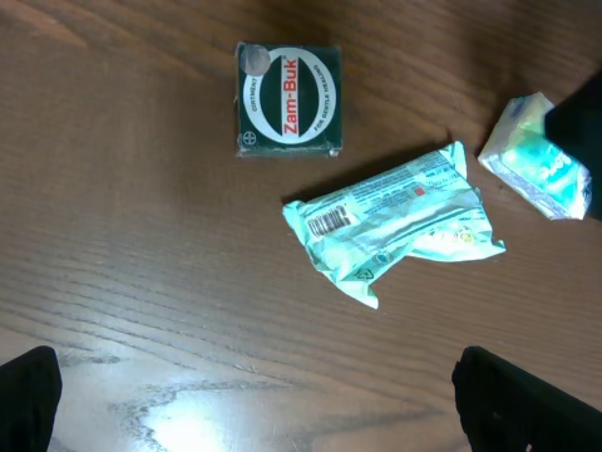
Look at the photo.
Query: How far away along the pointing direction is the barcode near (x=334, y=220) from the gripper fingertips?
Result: 5.9 inches
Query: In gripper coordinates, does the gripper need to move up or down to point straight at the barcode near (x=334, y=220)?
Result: down
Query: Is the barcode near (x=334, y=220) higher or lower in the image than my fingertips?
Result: higher
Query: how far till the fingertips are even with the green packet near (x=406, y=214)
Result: 5.8 inches
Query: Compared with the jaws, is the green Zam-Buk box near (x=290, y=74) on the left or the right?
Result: right
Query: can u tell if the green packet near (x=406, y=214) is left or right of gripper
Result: right
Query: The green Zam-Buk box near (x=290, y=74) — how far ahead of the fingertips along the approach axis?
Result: 7.2 inches
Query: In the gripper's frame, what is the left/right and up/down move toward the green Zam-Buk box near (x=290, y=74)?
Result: 0.8 inches right; 1.9 inches up
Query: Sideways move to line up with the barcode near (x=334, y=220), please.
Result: 1.9 inches right
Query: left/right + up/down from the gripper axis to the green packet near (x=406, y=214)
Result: 3.5 inches right; 1.0 inches down
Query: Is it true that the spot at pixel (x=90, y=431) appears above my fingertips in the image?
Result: no
